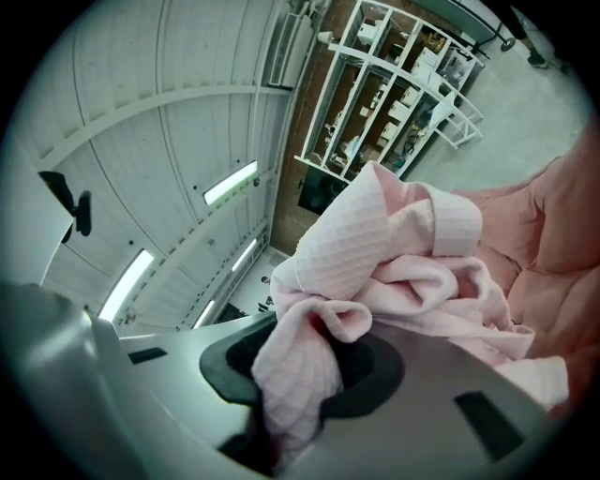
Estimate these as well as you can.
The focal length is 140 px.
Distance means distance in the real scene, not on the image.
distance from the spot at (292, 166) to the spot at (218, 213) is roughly 2.47 m
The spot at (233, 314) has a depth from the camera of 5.41 m.
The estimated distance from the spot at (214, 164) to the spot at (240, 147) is 0.74 m.
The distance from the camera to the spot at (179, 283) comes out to 2.58 m.
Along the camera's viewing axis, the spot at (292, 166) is 3.89 m out.
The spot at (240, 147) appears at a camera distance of 2.49 m.
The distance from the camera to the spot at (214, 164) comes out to 2.12 m.
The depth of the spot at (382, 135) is 2.05 m.
